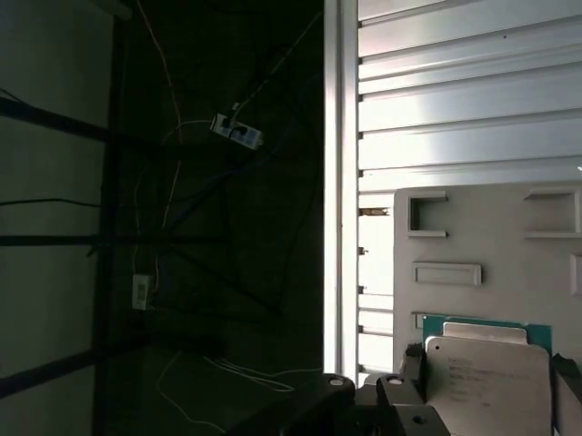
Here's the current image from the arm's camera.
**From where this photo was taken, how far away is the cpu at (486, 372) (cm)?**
14.8 centimeters, roughly.

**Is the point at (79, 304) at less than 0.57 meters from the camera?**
no

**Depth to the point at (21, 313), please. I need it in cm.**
Approximately 118.2 centimeters.

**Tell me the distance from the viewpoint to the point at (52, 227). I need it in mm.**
The point at (52, 227) sits about 1306 millimeters away.

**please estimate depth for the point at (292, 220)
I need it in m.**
It's roughly 1.193 meters from the lens.

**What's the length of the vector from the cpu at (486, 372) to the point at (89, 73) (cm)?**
I get 165.2 centimeters.

